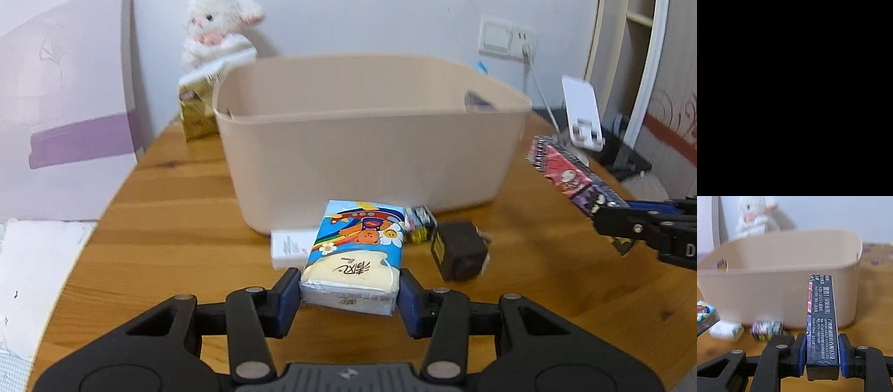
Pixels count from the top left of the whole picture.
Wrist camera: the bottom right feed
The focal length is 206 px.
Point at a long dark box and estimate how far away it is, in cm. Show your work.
Pixel: (823, 315)
Opposite edges: (806, 327), (836, 327)
Size in pixels = 836 − 806 = 30 px
Physical size ≈ 1.8 cm
Depth = focal length × physical size / size in pixels = 206 × 1.8 / 30 = 12.4 cm
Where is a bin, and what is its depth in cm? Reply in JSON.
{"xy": [780, 288], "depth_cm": 27.4}
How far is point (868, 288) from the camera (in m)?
0.432
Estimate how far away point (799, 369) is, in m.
0.093
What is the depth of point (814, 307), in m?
0.142
